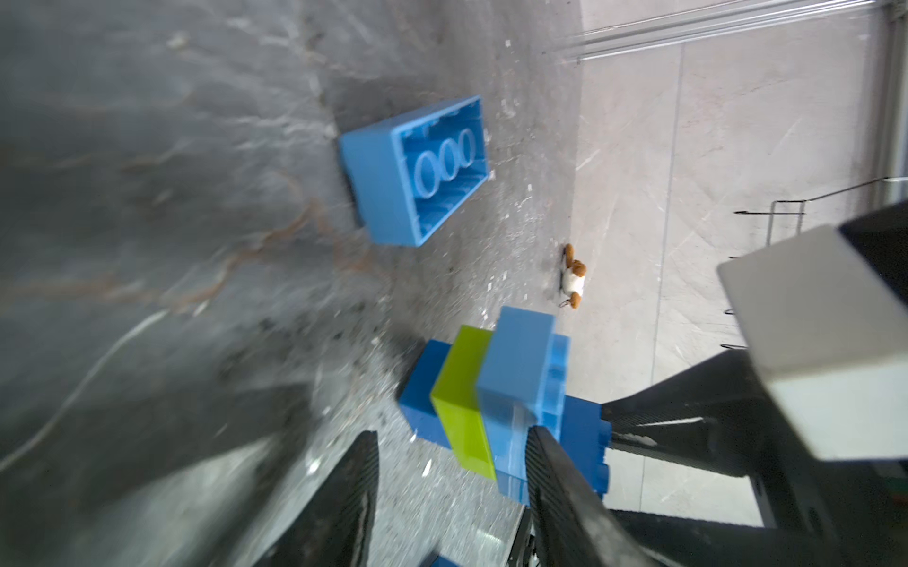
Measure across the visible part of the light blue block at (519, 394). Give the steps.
Physical size ≈ 6.3 cm
Opposite edges: (509, 475), (531, 311)
Size in the image = √((531 − 509)² + (475 − 311)²) = 165 px
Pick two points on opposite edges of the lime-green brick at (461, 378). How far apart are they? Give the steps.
Physical size ≈ 5.8 cm
Opposite edges: (460, 327), (463, 467)
Size in the image = √((463 − 460)² + (467 − 327)²) = 140 px
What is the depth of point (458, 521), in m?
0.209
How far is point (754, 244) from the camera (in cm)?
58.2
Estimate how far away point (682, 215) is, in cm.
62.9
